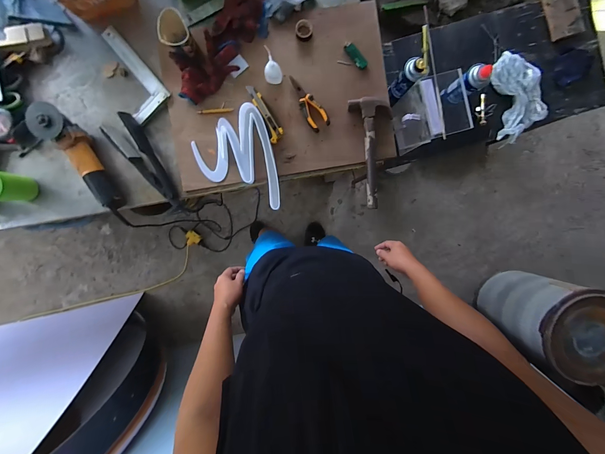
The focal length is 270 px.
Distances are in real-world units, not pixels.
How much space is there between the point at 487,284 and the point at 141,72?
178.3 cm

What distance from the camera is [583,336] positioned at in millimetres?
1111

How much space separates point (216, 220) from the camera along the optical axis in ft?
4.887

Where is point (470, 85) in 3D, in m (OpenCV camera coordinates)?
(0.477, -0.401, 0.758)

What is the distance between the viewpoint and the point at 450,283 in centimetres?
152.7

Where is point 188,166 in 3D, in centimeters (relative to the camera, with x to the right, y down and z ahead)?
(-31.2, -16.6, 73.2)

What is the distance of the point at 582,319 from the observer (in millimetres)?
1107

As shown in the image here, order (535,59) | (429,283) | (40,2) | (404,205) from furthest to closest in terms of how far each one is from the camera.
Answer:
1. (404,205)
2. (535,59)
3. (40,2)
4. (429,283)

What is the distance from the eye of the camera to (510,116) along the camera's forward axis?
913 mm

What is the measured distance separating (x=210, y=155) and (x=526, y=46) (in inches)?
43.35

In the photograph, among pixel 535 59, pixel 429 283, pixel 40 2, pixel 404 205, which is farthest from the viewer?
pixel 404 205

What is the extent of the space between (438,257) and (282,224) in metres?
0.920

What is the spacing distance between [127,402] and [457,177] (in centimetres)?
182.9

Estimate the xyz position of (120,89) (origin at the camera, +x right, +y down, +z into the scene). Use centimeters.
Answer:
(-49.7, -37.6, 73.1)

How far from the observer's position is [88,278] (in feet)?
4.745

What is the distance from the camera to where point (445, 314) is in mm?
512

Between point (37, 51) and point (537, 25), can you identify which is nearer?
point (37, 51)

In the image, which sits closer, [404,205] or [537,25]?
[537,25]

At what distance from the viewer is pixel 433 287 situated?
57.4 centimetres

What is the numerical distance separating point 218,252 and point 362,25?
1208 mm

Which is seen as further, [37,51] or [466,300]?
[466,300]

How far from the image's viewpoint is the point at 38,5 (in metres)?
0.707

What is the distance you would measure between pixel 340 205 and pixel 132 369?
3.933ft
